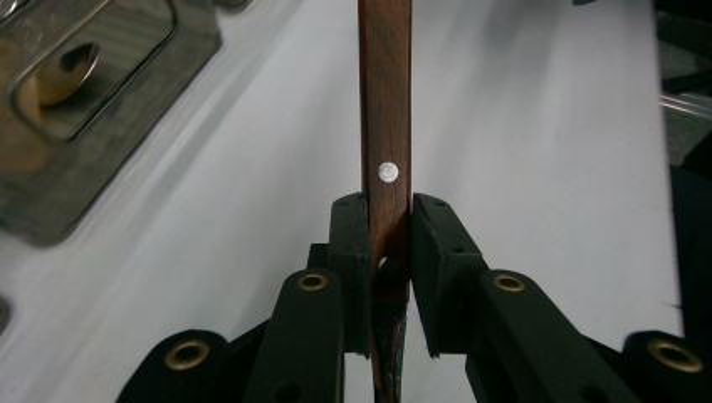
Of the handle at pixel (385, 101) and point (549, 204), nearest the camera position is the handle at pixel (385, 101).
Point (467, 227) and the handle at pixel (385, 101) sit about 99 mm from each other.
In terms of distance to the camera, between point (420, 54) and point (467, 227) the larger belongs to point (420, 54).
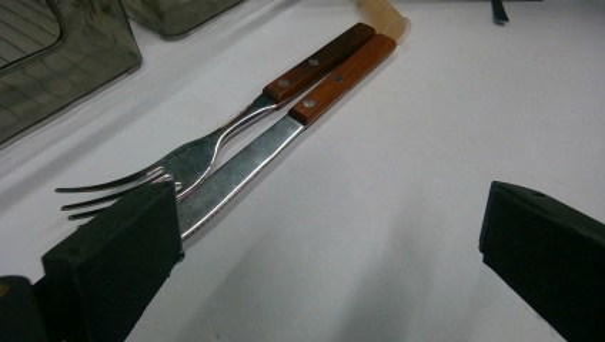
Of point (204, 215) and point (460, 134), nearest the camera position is point (204, 215).
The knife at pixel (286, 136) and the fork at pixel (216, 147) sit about 34 mm from each other.
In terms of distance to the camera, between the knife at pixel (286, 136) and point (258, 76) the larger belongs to point (258, 76).
